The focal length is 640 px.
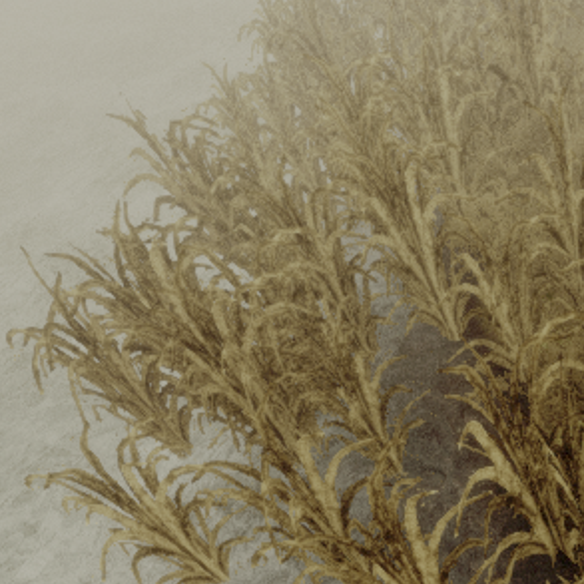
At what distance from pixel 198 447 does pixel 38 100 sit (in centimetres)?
1304

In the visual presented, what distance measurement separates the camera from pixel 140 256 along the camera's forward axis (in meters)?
5.20

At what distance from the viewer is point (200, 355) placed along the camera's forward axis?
4116mm

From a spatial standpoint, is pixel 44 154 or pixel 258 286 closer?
pixel 258 286

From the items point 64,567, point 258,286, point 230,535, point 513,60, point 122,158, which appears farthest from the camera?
point 122,158

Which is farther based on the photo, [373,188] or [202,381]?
[373,188]

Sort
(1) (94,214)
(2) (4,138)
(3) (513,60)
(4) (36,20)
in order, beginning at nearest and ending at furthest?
(3) (513,60), (1) (94,214), (2) (4,138), (4) (36,20)

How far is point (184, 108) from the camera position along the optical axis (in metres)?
12.5

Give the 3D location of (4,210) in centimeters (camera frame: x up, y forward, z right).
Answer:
(124, 1172, -448)

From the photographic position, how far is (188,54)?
49.5 ft

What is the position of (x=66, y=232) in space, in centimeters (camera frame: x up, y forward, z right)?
(78, 1012, -308)

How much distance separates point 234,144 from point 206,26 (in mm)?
10460

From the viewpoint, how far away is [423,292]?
4.89 metres

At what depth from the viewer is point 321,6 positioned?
10.1 m

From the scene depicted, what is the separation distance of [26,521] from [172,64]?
11343mm

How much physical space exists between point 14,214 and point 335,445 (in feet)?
27.4

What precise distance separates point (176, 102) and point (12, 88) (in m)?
7.20

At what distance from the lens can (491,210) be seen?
495 cm

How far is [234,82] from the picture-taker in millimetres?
7975

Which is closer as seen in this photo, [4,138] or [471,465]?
[471,465]

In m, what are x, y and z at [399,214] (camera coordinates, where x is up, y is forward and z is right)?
(0.52, 4.42, 0.77)

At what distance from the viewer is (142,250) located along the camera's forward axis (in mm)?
5184

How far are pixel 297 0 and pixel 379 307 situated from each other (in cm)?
542
